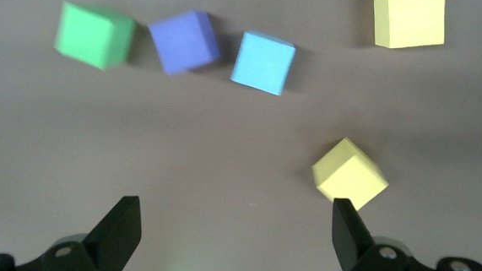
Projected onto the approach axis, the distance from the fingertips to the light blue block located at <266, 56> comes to two hundred twenty-three millimetres.
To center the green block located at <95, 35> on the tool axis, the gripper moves one hundred eighty-three millimetres left and one hundred nine millimetres up.
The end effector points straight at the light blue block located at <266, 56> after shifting twenty-one millimetres right and eighty-four millimetres up.
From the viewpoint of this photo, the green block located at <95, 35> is three hundred eighty-nine millimetres away.
